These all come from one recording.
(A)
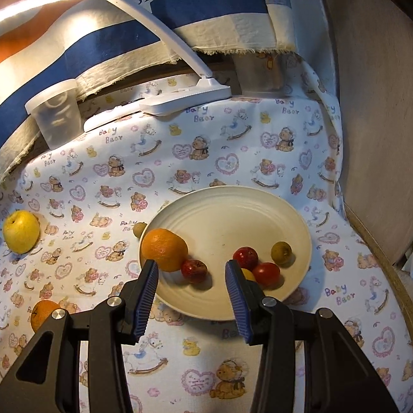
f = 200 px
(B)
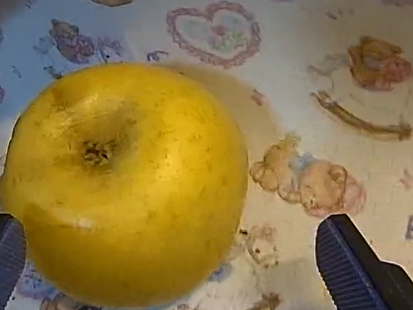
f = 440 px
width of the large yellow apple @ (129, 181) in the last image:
79 mm
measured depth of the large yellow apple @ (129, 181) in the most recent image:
121 mm
